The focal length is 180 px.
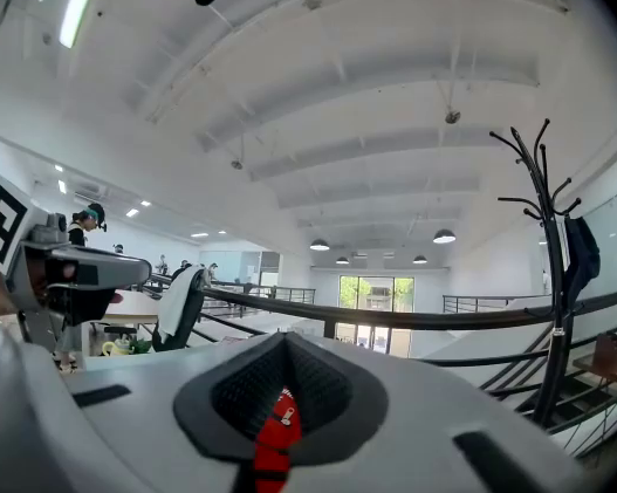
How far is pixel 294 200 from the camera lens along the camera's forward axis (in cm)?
535.6

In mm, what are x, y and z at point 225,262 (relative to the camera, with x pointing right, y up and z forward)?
(-3076, -617, 6074)

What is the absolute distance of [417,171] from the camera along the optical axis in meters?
3.574

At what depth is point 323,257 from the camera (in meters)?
7.238

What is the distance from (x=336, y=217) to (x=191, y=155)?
4.619 metres

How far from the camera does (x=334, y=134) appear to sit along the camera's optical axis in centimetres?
293.9

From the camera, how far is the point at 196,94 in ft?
5.935

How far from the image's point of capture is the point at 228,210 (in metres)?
3.842

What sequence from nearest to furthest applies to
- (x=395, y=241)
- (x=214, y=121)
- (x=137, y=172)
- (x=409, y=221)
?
1. (x=137, y=172)
2. (x=214, y=121)
3. (x=409, y=221)
4. (x=395, y=241)

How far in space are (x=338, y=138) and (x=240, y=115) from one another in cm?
180.8

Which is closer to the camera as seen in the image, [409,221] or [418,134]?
[418,134]

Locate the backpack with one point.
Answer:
(273, 437)

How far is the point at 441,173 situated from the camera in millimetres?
3432

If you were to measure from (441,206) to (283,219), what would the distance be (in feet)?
15.926

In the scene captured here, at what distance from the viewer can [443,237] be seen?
3.552m

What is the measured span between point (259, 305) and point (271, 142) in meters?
3.214

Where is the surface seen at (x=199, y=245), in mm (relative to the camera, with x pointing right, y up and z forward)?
(-4591, 51, 6611)

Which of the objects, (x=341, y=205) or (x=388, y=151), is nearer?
(x=388, y=151)
